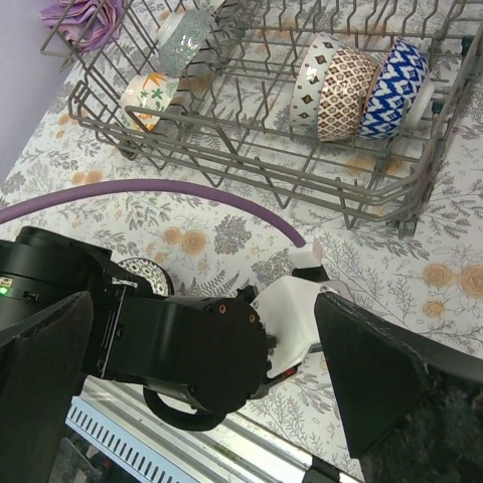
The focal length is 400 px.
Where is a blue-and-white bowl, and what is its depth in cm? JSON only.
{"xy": [406, 69], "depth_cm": 40.3}
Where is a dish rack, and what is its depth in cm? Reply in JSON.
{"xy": [247, 79], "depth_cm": 66.5}
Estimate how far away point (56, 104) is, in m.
0.87
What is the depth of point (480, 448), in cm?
6.1
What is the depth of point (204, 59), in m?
0.70
